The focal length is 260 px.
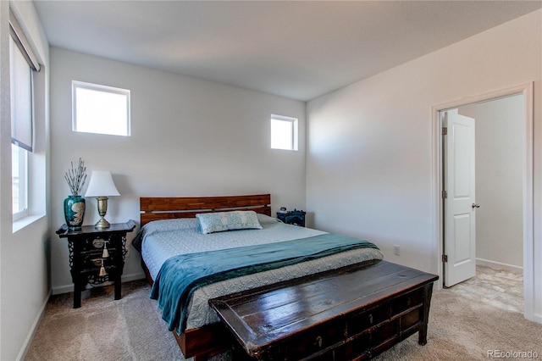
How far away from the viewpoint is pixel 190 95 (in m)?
3.62

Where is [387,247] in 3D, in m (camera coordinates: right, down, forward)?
(1.52, 0.87, 3.45)

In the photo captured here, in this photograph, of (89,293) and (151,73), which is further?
(151,73)

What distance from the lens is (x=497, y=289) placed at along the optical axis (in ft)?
9.66

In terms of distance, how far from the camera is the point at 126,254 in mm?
3205

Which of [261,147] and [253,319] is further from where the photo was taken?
[261,147]

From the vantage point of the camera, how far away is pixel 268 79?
3.69 metres

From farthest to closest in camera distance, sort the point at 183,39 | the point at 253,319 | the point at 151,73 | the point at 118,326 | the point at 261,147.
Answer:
the point at 261,147, the point at 151,73, the point at 183,39, the point at 118,326, the point at 253,319

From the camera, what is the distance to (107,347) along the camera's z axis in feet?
6.31

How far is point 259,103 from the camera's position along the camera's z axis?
4.23 metres

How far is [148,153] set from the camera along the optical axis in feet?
10.9

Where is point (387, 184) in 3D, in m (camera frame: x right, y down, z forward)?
(1.52, 0.05, 3.44)

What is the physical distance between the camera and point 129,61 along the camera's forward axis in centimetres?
316

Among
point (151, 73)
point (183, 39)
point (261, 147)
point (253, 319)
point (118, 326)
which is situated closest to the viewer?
point (253, 319)

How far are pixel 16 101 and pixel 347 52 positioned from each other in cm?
301

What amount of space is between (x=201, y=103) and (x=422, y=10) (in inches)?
107

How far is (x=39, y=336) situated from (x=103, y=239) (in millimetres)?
898

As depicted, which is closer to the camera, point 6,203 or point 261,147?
point 6,203

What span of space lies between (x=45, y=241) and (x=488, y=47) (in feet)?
15.4

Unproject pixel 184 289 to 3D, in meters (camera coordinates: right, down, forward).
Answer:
(-0.52, 0.65, 1.59)

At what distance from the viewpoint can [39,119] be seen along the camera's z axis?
2531mm

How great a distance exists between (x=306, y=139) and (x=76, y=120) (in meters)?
3.33

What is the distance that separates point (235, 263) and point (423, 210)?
7.81ft
